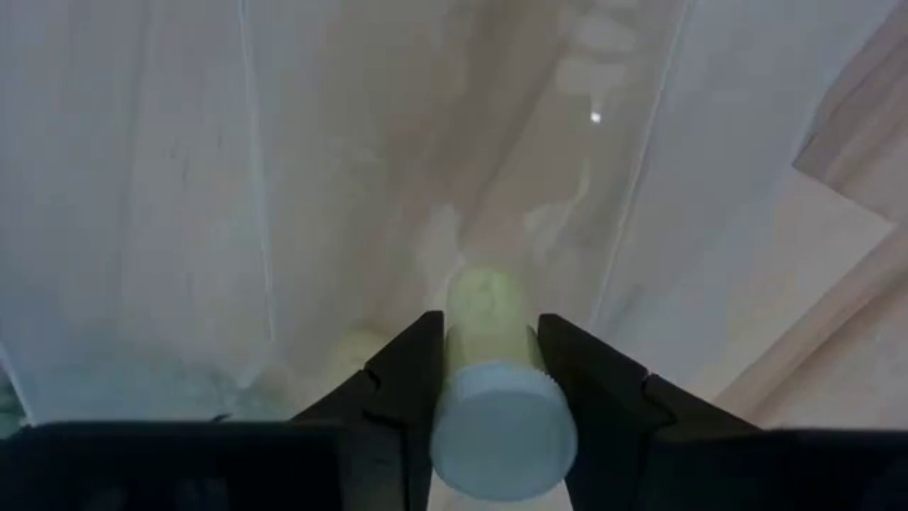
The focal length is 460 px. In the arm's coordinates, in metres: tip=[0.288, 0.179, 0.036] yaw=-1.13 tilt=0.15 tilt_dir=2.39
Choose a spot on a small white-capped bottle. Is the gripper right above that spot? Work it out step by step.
Small white-capped bottle: at (501, 412)
Going straight down, the gripper lands at: (500, 340)
Offset right in the picture ≈ 0.002 m
Offset up in the picture ≈ 0.009 m (as if seen from straight overhead; perspective puts the point's pixel below the landing spot)
Picture right, in the arm's axes = (cos(yaw), sin(yaw)) = (cos(-1.13), sin(-1.13)) = (0.427, -0.904)
Picture up, in the arm's axes = (-sin(yaw), cos(yaw)) = (0.904, 0.427)
Move = offset right × picture right + offset up × picture up = 0.002 × (0.427, -0.904) + 0.009 × (0.904, 0.427) = (0.009, 0.002) m
Goal = tip + move = (0.288, 0.179) + (0.009, 0.002) = (0.297, 0.181) m
Length of the move = √(0.009² + 0.002²) = 0.009 m
Lined up (within 0.02 m)? 0.009 < 0.02, so yes
